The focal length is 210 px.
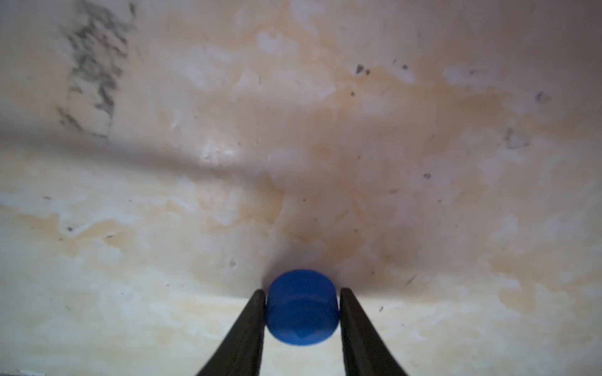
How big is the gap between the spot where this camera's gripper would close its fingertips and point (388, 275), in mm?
40

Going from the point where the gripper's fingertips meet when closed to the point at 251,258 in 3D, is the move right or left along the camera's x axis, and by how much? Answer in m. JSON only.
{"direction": "left", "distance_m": 0.023}

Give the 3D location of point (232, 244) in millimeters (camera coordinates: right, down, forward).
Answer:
(-29, 23, 88)

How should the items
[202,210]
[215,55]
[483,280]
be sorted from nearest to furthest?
[215,55] → [202,210] → [483,280]

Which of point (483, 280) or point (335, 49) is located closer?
point (335, 49)

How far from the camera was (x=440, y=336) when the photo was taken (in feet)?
0.389

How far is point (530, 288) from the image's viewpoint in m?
0.104

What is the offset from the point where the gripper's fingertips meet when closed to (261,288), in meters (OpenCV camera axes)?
(-0.020, -0.005, 0.004)

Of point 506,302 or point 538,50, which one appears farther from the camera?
point 506,302

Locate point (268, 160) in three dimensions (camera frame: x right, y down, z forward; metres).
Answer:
(-0.012, -0.008, 0.074)

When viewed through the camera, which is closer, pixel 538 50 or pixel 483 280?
pixel 538 50

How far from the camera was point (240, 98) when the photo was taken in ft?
0.214

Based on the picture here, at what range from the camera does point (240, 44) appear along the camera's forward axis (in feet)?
0.195

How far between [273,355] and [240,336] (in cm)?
7.1

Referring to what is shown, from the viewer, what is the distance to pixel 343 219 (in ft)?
0.277

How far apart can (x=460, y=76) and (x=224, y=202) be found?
0.088 meters

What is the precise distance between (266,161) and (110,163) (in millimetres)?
53

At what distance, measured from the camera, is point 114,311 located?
0.102 metres

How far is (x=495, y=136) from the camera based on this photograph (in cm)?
7.2

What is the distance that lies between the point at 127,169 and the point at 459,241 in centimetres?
13.3

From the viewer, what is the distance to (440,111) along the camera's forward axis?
0.068 m

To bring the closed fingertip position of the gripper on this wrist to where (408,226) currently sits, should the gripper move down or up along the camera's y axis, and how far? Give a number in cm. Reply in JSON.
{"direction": "up", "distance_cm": 3.5}

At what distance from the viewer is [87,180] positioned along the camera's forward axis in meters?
0.075

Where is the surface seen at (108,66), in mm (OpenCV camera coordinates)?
(-56, -32, 61)

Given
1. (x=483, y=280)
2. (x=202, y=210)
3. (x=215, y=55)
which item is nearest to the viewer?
(x=215, y=55)
